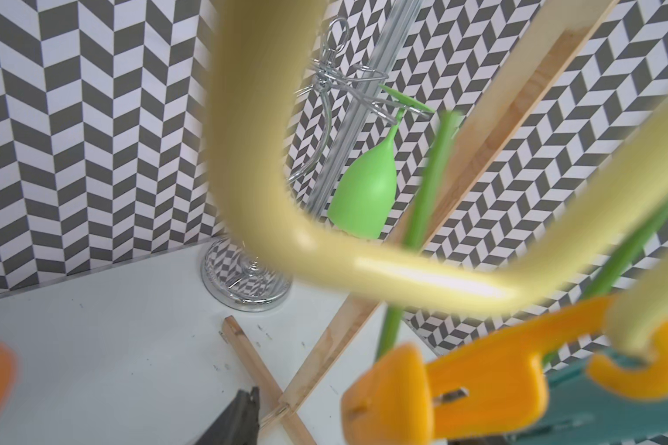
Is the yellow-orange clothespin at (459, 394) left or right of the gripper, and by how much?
28 mm to the right

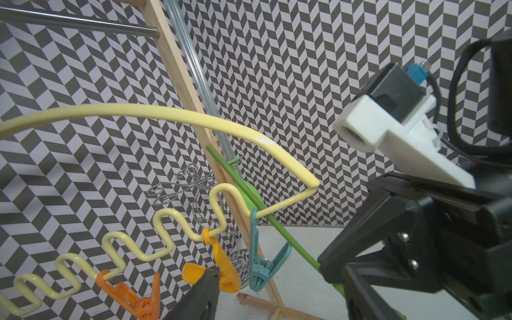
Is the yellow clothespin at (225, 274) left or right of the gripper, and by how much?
39 mm to the left

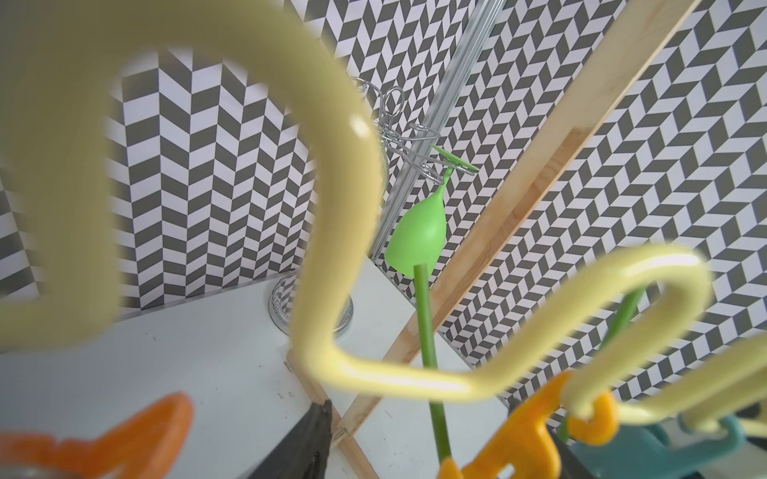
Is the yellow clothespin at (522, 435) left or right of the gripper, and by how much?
32 mm to the right

